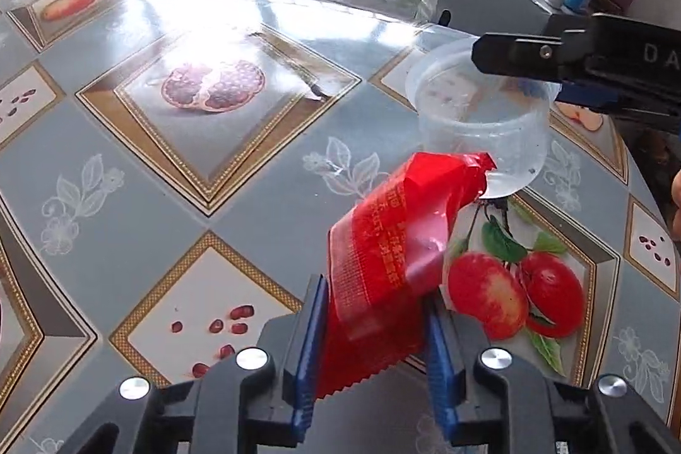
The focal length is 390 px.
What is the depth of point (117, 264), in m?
0.144
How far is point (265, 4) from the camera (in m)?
0.277
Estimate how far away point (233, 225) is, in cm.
17.0
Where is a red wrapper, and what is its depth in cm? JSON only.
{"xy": [389, 245], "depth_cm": 11.1}
